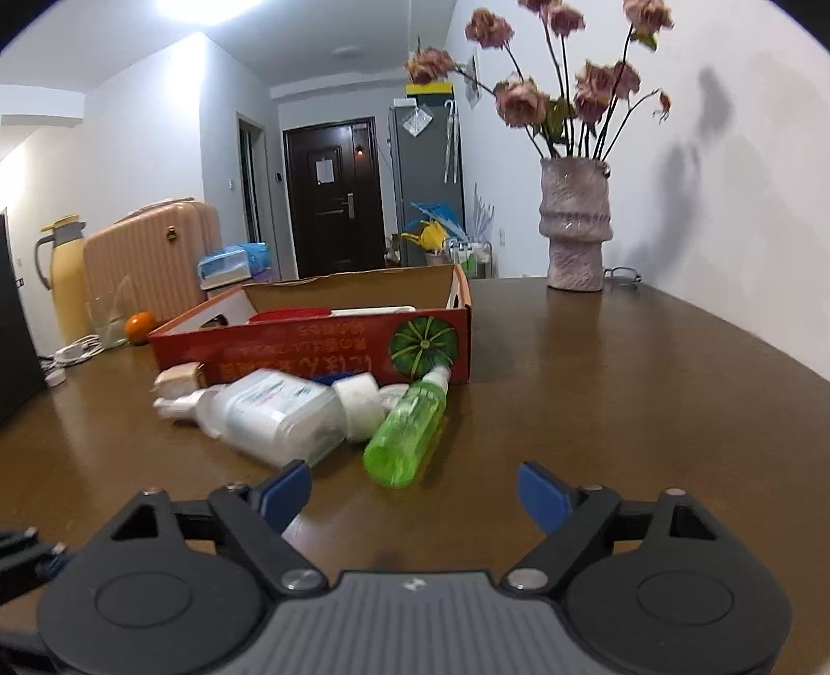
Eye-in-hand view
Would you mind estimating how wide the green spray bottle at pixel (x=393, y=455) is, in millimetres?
31 millimetres
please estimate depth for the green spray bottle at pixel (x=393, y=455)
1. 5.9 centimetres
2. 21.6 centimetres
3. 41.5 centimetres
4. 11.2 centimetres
2. 21.6 centimetres
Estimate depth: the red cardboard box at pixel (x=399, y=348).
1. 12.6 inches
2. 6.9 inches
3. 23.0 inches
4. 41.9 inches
1. 12.6 inches
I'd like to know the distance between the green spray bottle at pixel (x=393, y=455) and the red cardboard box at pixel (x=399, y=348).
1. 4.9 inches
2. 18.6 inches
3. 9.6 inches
1. 4.9 inches
